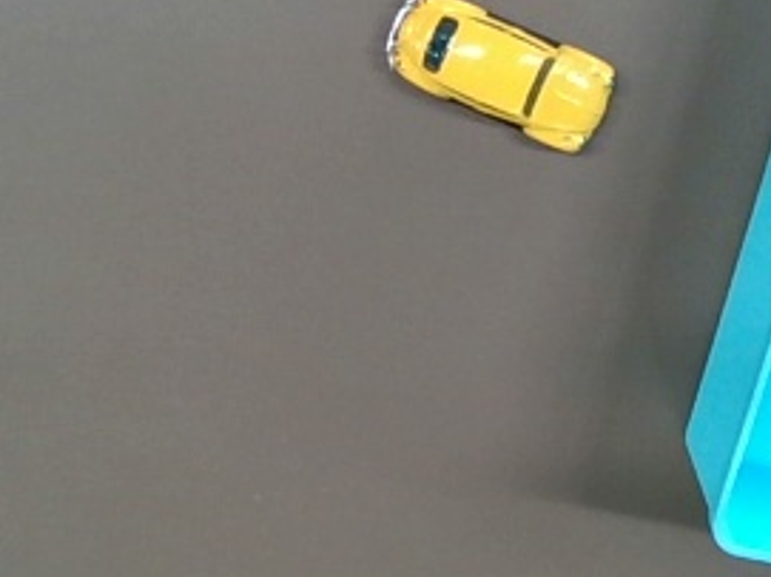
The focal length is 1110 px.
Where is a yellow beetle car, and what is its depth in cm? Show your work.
Pixel: (502, 72)
Edge pixels: (393, 22), (603, 116)
Span in the image = √((603 − 393)² + (116 − 22)²) = 230 px
Real span ≈ 11.0 cm
Depth = focal length × real span / span in the image = 1110 × 11.0 / 230 = 53.1 cm
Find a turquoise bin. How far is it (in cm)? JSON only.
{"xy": [766, 308], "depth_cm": 43.8}
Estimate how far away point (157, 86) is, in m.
0.549
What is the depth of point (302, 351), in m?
0.577
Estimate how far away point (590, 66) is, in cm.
52.3
